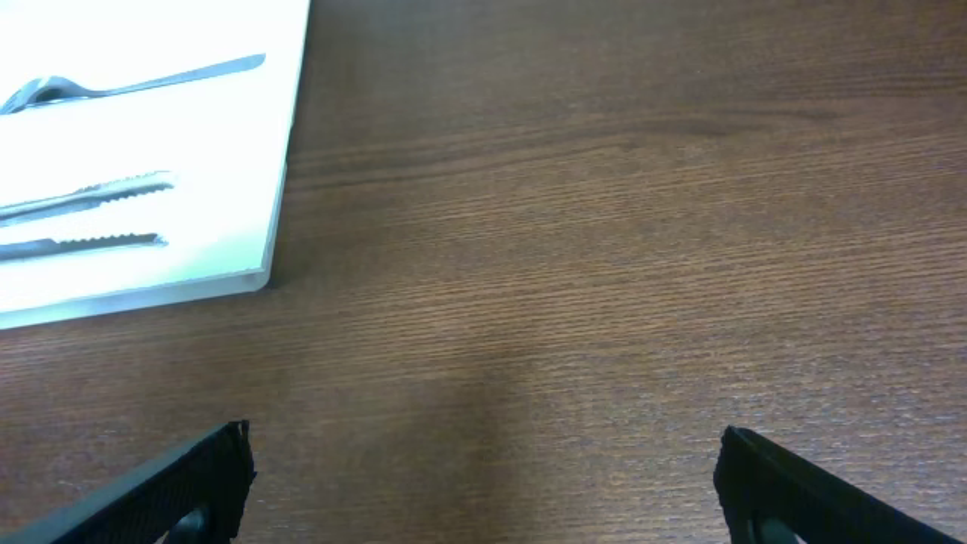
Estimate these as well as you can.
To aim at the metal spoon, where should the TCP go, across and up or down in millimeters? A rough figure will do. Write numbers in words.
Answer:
left by three hundred fourteen millimetres, then up by forty-four millimetres
